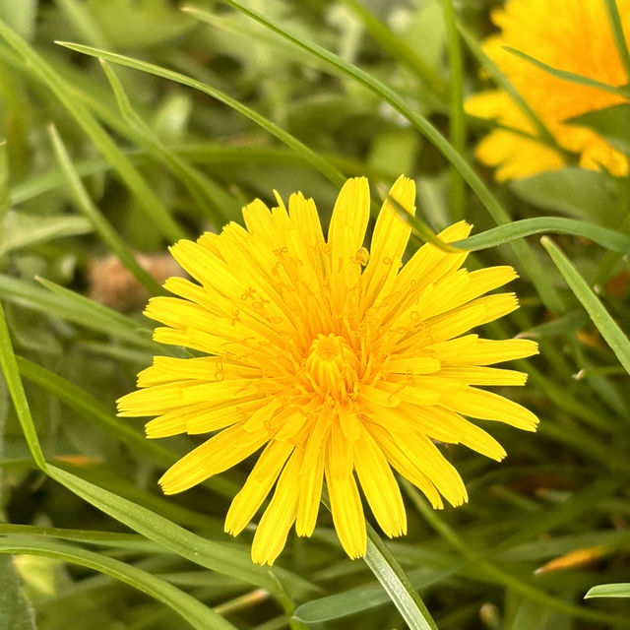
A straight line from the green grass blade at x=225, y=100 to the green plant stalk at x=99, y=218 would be 28 mm long.
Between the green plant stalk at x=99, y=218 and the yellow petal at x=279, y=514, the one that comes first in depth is the yellow petal.
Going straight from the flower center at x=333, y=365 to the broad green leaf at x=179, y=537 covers 21 mm.
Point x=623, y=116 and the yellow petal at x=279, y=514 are 57 mm apart.
